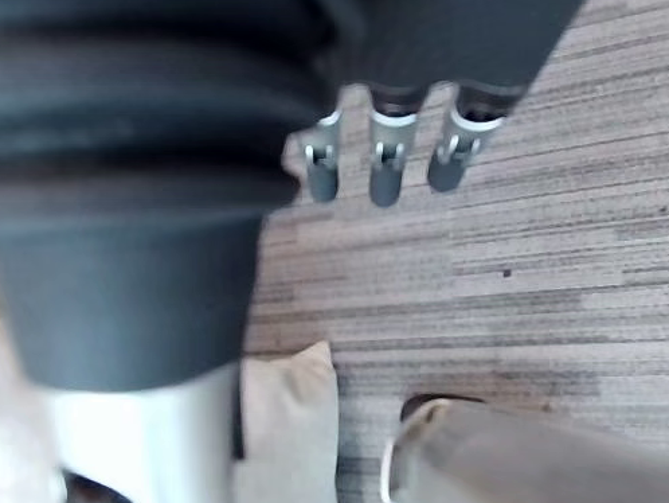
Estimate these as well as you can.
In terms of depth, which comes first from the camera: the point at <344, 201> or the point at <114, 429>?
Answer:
The point at <114, 429>, I think.
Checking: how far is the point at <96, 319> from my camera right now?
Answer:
I'd estimate 3.0 inches.
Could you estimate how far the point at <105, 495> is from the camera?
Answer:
About 3.2 inches.
